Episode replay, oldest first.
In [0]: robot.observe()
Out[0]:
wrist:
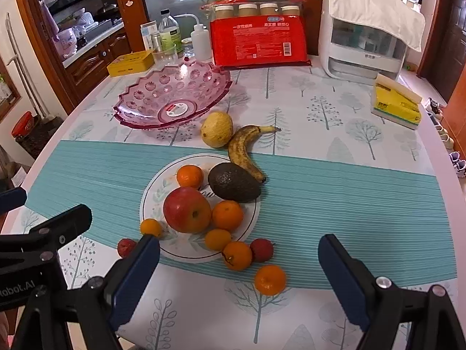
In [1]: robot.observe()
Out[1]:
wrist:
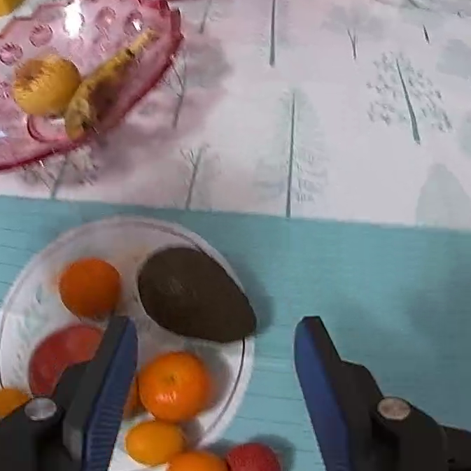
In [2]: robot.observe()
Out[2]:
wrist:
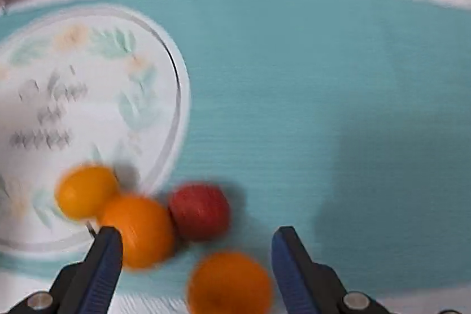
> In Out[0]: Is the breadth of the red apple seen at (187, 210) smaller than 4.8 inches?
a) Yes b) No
a
